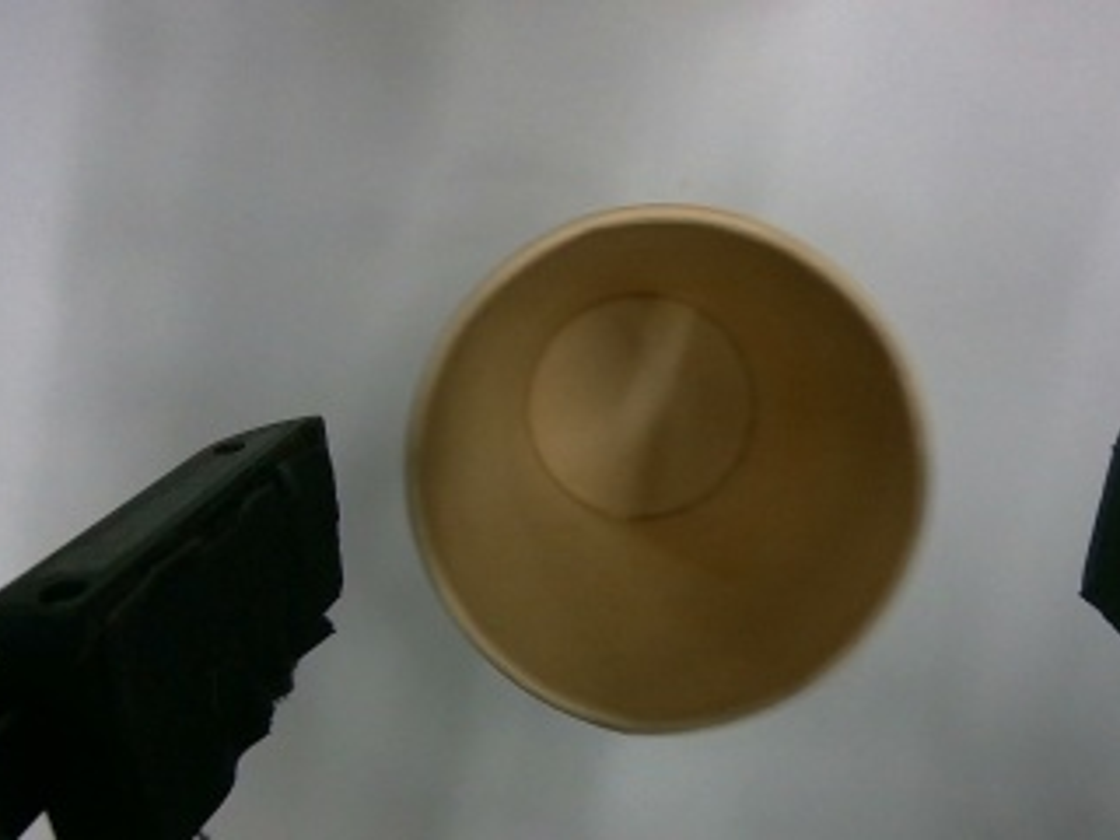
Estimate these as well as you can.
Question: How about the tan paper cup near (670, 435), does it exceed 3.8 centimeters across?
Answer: Yes

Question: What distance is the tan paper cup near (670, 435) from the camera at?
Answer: 18 centimeters

